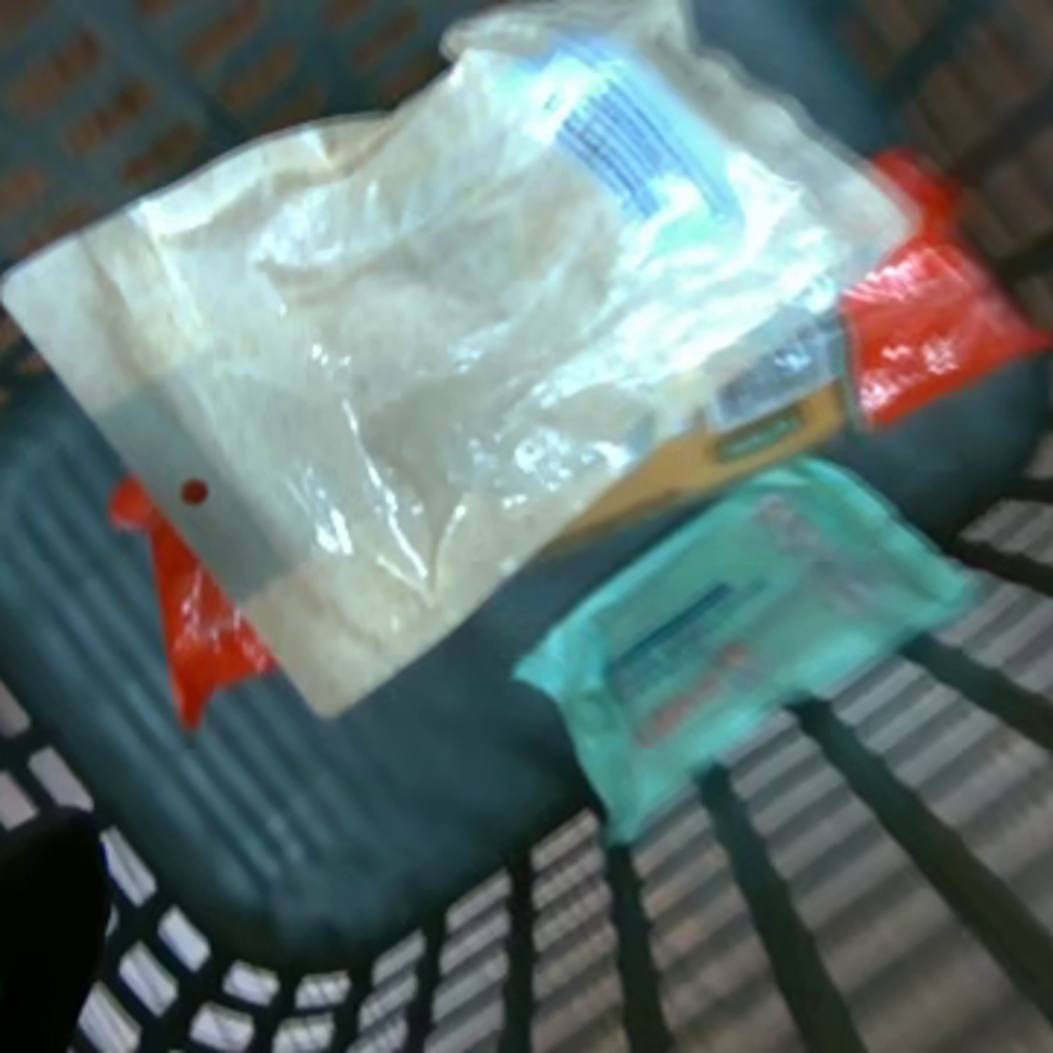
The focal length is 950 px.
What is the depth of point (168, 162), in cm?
26.9
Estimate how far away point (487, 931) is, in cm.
29.4
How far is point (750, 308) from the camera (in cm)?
28.5
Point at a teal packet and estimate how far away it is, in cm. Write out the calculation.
Location: (799, 583)
Opposite edges: (574, 740), (897, 517)
Size in the image = √((897 - 574)² + (740 - 517)²) = 393 px
Real size ≈ 12.8 cm
Distance from the camera = focal length · real size / size in the image = 950 · 12.8 / 393 = 30.9 cm
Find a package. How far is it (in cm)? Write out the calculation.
Location: (396, 326)
Opposite edges: (348, 120), (621, 475)
Size in the image = √((621 - 348)² + (475 - 120)²) = 448 px
Real size ≈ 12.9 cm
Distance from the camera = focal length · real size / size in the image = 950 · 12.9 / 448 = 27.4 cm
